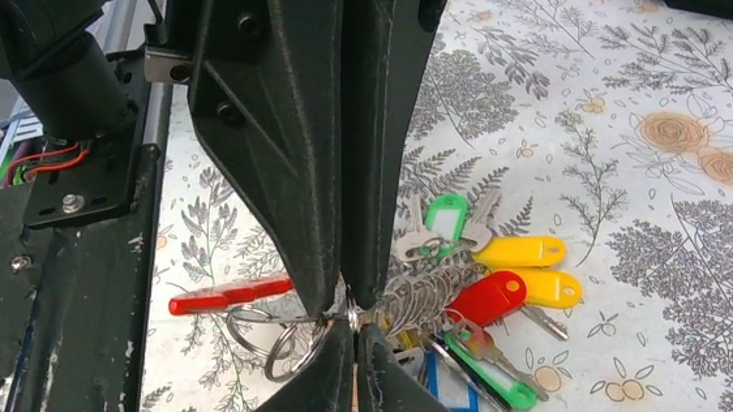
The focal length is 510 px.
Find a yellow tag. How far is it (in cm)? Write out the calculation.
Location: (553, 288)
Edge pixels: (537, 305), (544, 269)
Size in pixels = √((544 - 537)² + (305 - 269)²) = 37 px
Physical size ≈ 1.9 cm
Distance from the camera = focal length · physical size / size in pixels = 510 · 1.9 / 37 = 26.2 cm
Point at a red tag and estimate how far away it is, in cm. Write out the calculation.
Location: (494, 295)
Edge pixels: (479, 280), (499, 317)
Size in pixels = √((499 - 479)² + (317 - 280)²) = 42 px
Physical size ≈ 2.0 cm
Distance from the camera = focal length · physical size / size in pixels = 510 · 2.0 / 42 = 24.3 cm
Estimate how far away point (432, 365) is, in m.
0.24
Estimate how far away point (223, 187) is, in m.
0.34
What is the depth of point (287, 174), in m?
0.14
